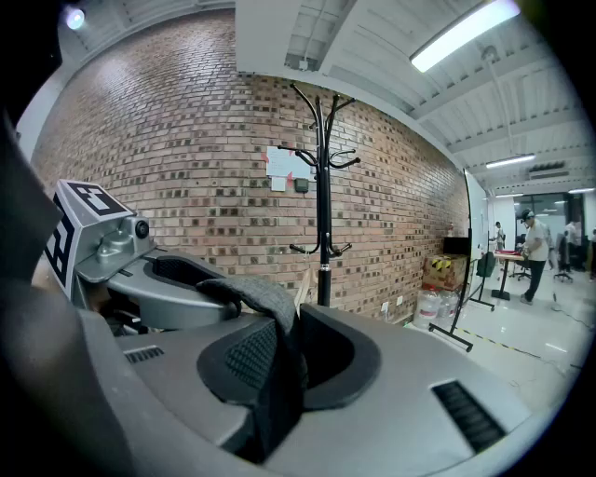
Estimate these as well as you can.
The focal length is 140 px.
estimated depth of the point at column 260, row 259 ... 0.82 meters
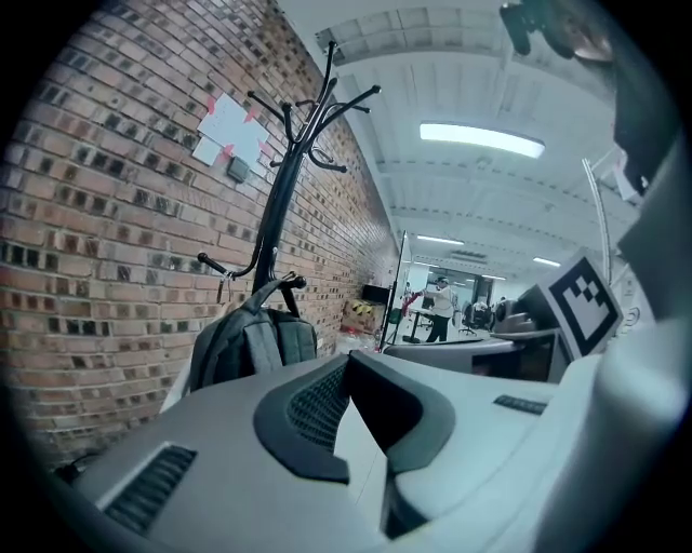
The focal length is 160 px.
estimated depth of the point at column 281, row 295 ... 0.92 meters
